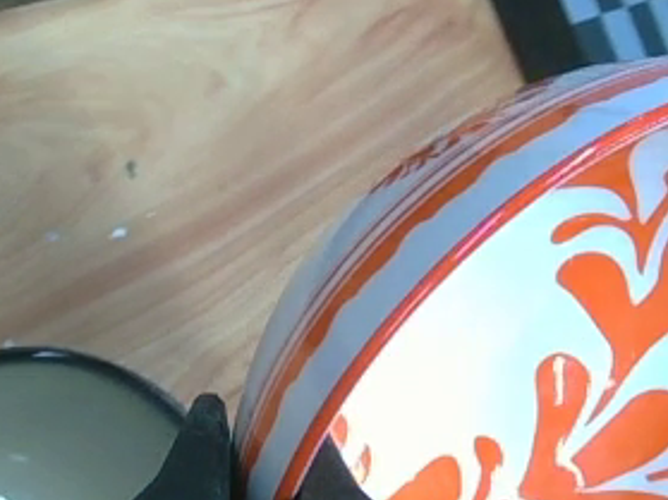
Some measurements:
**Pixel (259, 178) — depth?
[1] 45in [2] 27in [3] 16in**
[3]

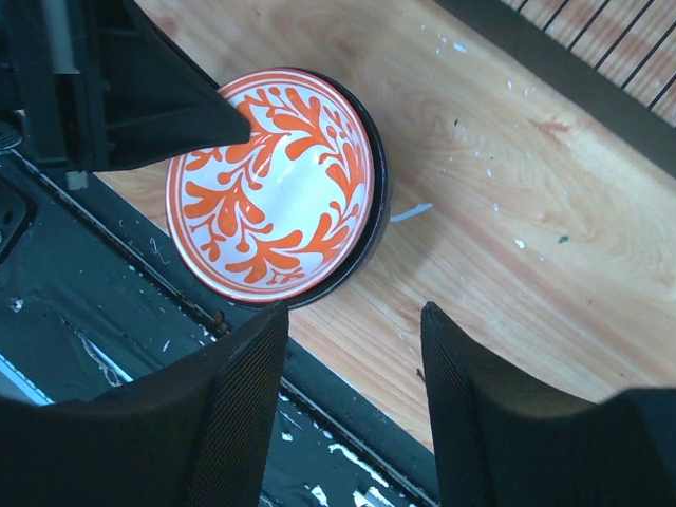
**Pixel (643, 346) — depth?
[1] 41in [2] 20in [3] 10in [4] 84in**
[3]

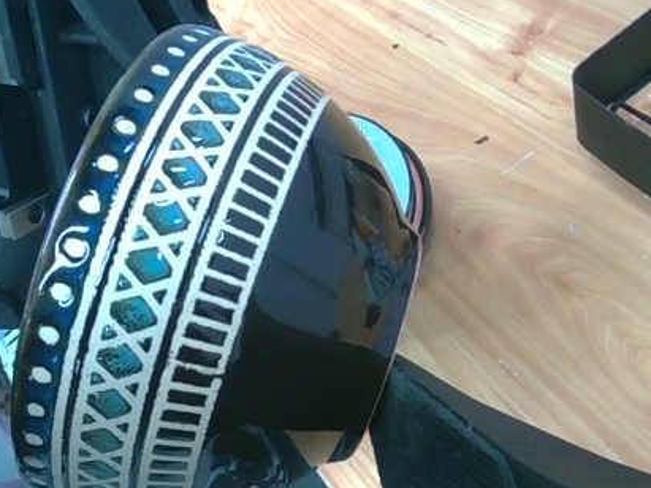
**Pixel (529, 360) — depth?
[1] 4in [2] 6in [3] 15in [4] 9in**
[3]

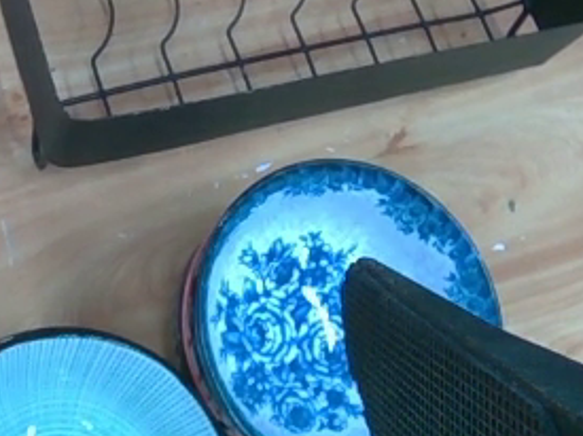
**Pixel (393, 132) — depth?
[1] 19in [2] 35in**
[1]

